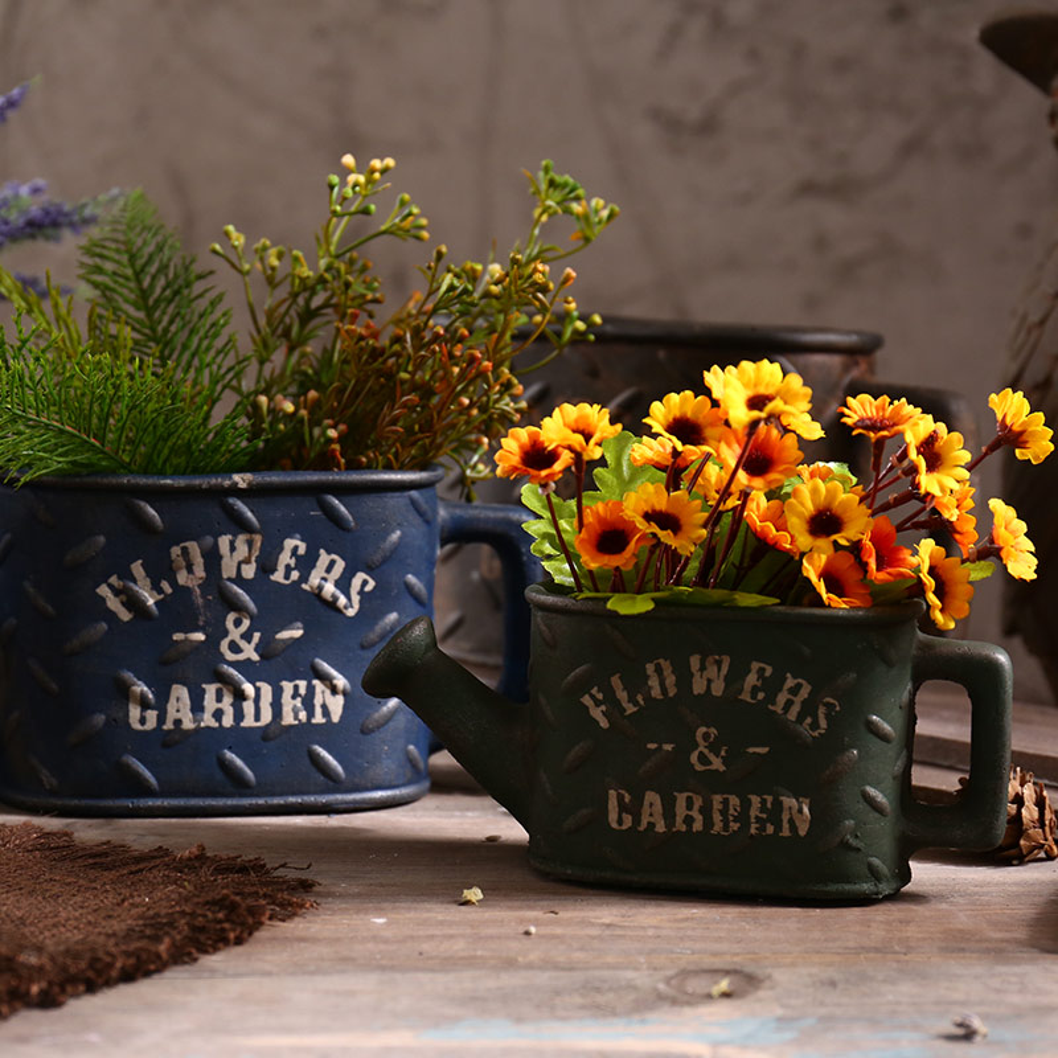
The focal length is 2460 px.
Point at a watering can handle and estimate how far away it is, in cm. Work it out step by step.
Location: (983, 746)
Opposite edges: (962, 847), (975, 643)
Apparent span = √((975 − 962)² + (847 − 643)²) = 204 px
Actual span ≈ 6.6 cm
Depth = focal length × actual span / apparent span = 2460 × 6.6 / 204 = 79.6 cm
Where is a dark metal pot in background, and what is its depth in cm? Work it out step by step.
Location: (628, 397)
Opposite edges: (442, 556), (874, 333)
Apparent span = √((874 − 442)² + (556 − 333)²) = 486 px
Actual span ≈ 19.7 cm
Depth = focal length × actual span / apparent span = 2460 × 19.7 / 486 = 99.7 cm
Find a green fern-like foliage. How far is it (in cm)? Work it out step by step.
Location: (160, 296)
Opposite edges: (105, 217), (224, 392)
Apparent span = √((224 − 105)² + (392 − 217)²) = 212 px
Actual span ≈ 8.0 cm
Depth = focal length × actual span / apparent span = 2460 × 8.0 / 212 = 92.8 cm
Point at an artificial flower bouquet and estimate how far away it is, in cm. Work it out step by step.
Location: (766, 499)
Opposite edges: (500, 475), (1024, 523)
Apparent span = √((1024 − 500)² + (523 − 475)²) = 526 px
Actual span ≈ 16.8 cm
Depth = focal length × actual span / apparent span = 2460 × 16.8 / 526 = 78.6 cm
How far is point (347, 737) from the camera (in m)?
0.881
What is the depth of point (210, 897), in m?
0.764
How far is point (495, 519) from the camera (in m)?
0.915
